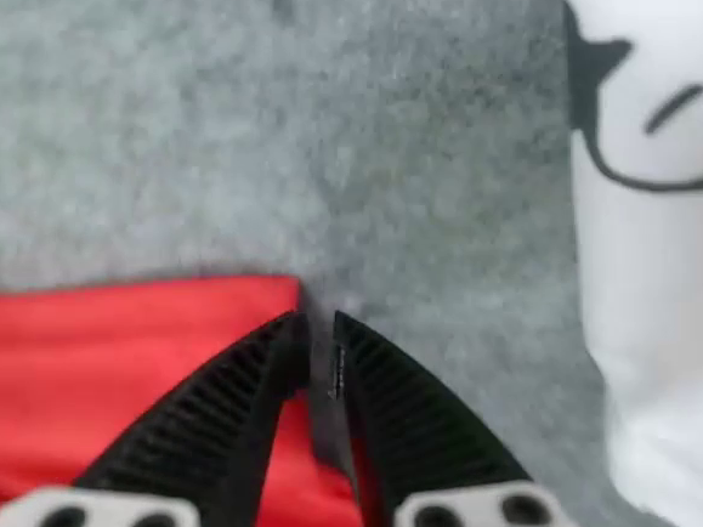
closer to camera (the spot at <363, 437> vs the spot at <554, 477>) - the spot at <363, 437>
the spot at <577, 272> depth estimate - 0.122m
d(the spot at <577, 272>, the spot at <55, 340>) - 0.122m
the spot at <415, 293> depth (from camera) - 0.127m
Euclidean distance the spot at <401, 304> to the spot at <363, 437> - 0.040m
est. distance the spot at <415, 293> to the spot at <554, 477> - 0.065m
